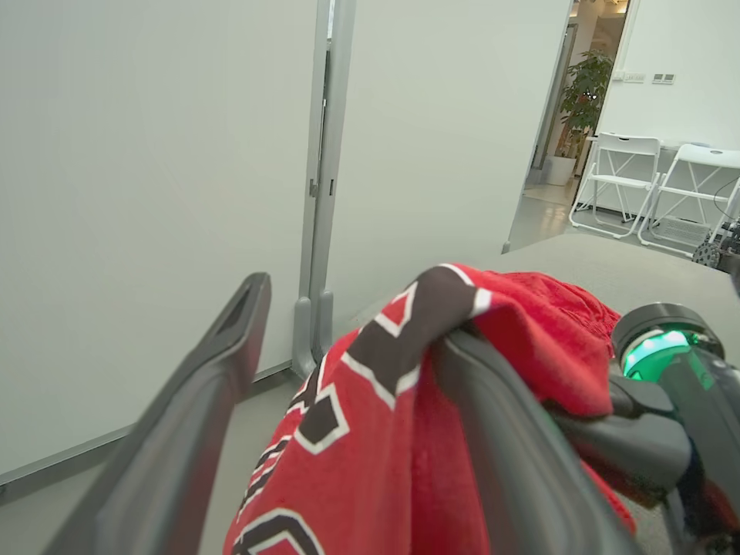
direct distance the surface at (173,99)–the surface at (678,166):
146.9 in
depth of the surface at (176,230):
22.5 in
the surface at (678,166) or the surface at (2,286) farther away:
The surface at (678,166)
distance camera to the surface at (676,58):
121.3 in
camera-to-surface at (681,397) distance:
5.6 in
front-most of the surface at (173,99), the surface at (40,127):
The surface at (40,127)
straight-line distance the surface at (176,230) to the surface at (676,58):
161.7 in
